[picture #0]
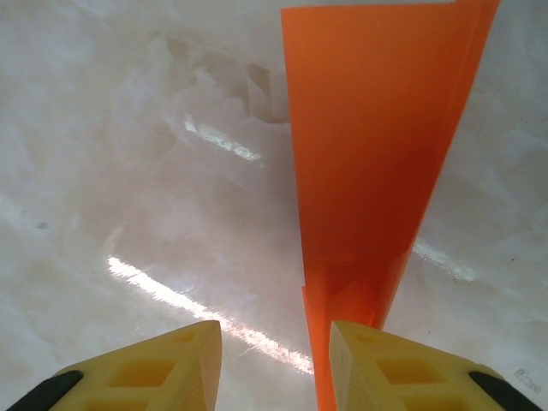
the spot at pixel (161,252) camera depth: 15.3 cm
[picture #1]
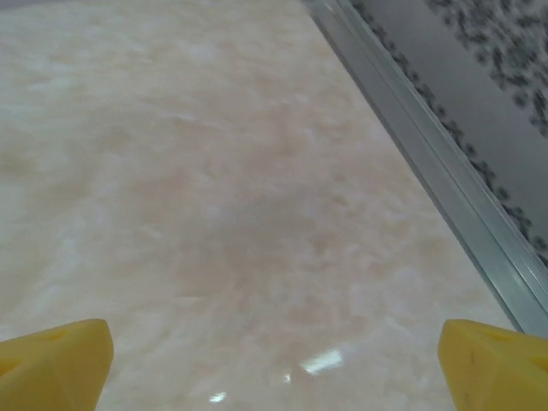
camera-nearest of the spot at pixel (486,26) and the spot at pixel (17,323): the spot at pixel (17,323)
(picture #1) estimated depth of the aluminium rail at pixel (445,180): 31.3 cm
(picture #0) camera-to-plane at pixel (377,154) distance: 14.4 cm
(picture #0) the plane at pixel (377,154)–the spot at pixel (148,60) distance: 10.5 cm
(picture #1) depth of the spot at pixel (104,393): 21.1 cm
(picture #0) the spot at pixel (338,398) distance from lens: 8.4 cm
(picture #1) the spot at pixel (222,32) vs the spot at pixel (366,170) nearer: the spot at pixel (366,170)
